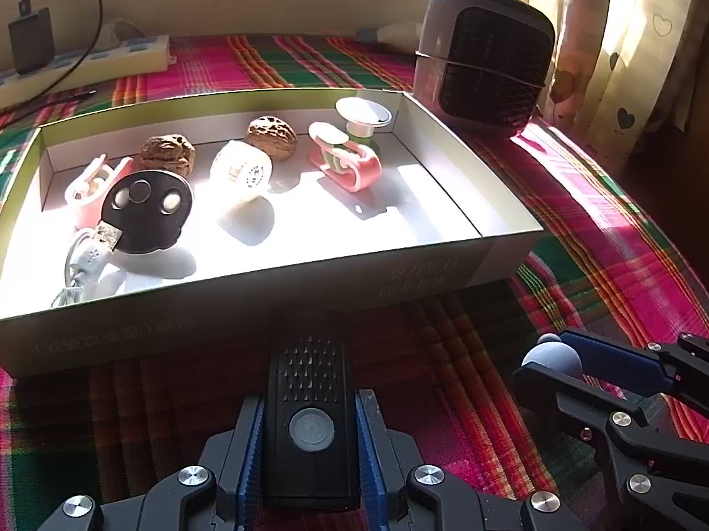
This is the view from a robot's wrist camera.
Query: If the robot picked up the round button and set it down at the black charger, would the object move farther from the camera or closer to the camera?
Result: Farther.
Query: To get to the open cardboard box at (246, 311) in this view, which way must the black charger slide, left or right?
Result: Right.
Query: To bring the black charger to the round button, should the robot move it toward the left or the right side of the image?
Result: Right.
